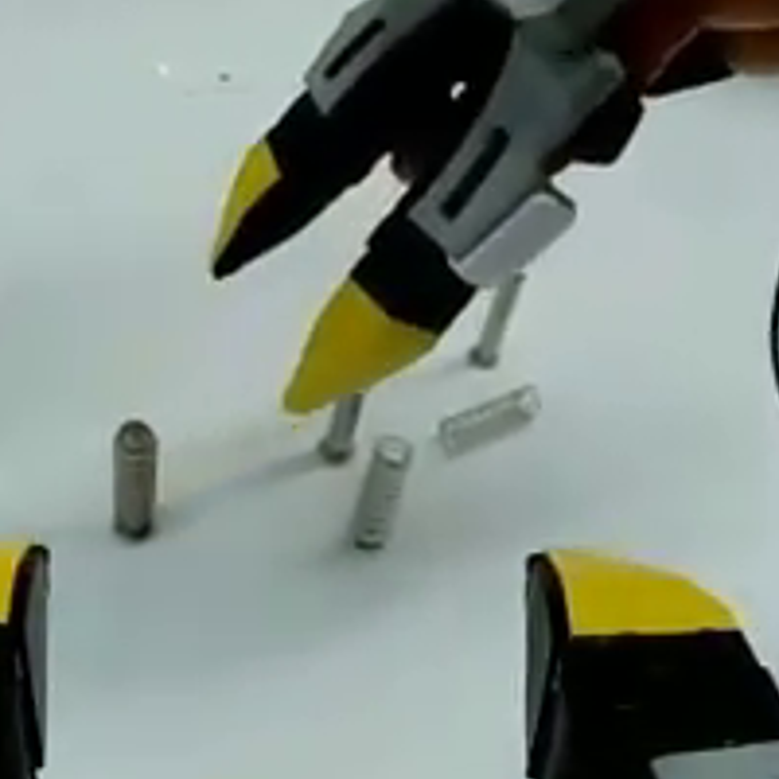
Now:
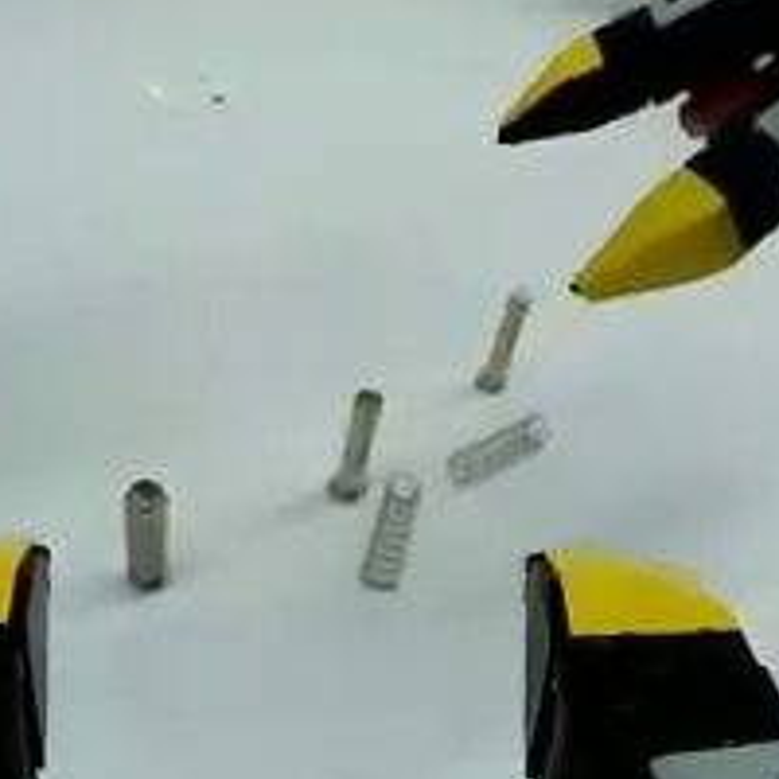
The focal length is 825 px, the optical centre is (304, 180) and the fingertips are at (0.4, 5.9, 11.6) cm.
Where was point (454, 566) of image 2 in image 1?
[443, 531]
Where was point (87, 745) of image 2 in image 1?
[72, 692]
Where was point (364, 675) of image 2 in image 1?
[353, 642]
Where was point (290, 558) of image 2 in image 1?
[279, 515]
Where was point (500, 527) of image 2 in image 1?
[490, 494]
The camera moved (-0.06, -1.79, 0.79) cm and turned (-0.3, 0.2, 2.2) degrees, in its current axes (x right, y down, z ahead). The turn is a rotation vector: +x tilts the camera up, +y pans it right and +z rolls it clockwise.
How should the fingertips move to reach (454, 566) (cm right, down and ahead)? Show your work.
In image 1: (443, 531)
Lens distortion: too large to triangulate
Depth ~ 30.6 cm
Right of the camera ~ 6.1 cm
Down from the camera ~ 15.7 cm
Offset = (right, down, depth) - fingertips = (6.1, 15.7, 30.6) - (0.4, 5.9, 11.6) = (5.7, 9.8, 19.0) cm
Between the fingers? no
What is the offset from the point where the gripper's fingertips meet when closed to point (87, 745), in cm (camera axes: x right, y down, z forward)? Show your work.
In image 1: (72, 692)
Lens distortion: too large to triangulate
Depth ~ 22.4 cm
Right of the camera ~ -7.3 cm
Down from the camera ~ 19.1 cm
Offset = (right, down, depth) - fingertips = (-7.3, 19.1, 22.4) - (0.4, 5.9, 11.6) = (-7.7, 13.2, 10.8) cm
Between the fingers? no
